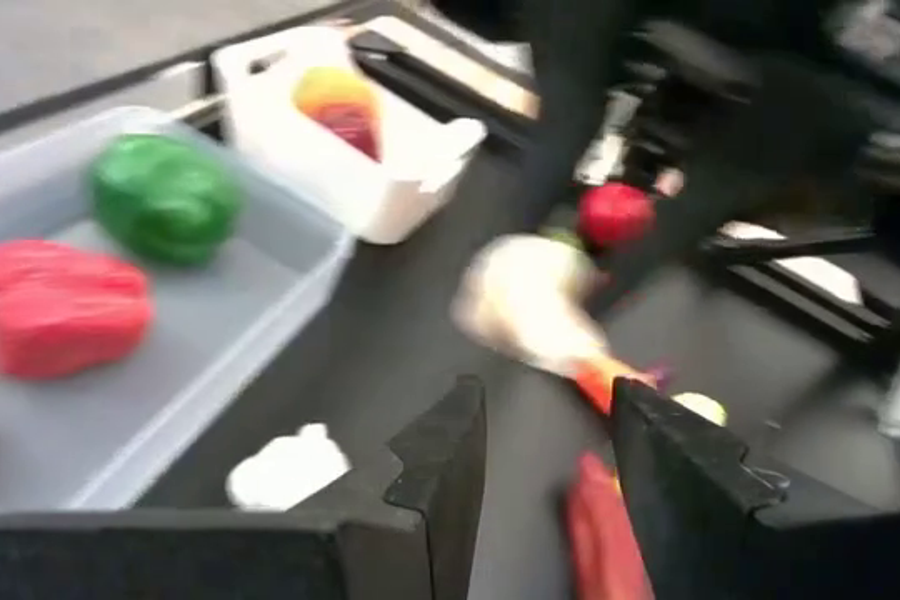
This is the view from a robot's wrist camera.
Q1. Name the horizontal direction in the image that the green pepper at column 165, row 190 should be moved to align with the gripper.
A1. right

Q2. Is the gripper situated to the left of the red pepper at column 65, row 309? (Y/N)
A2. N

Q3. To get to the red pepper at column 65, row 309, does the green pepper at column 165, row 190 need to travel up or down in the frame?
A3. down

